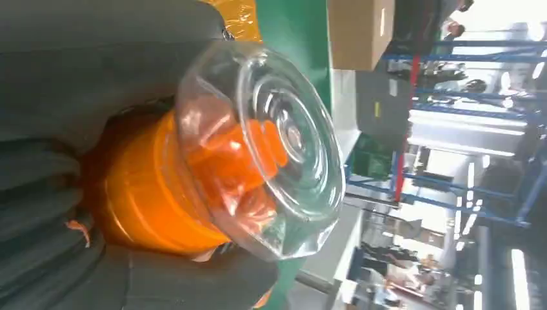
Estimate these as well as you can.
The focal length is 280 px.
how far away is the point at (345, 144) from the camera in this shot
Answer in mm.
1111 mm.
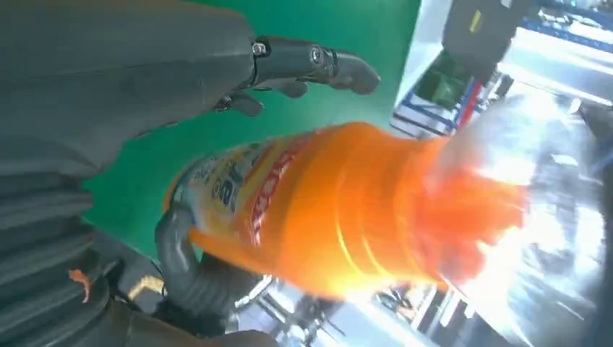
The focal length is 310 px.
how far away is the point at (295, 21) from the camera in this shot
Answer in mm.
416 mm.
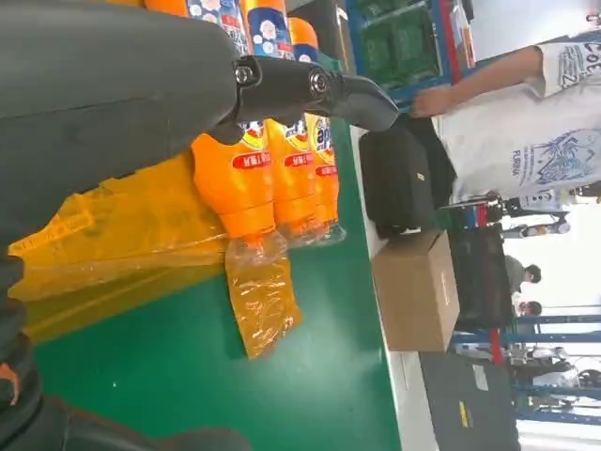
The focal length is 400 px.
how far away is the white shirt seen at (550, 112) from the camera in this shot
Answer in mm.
1012 mm.
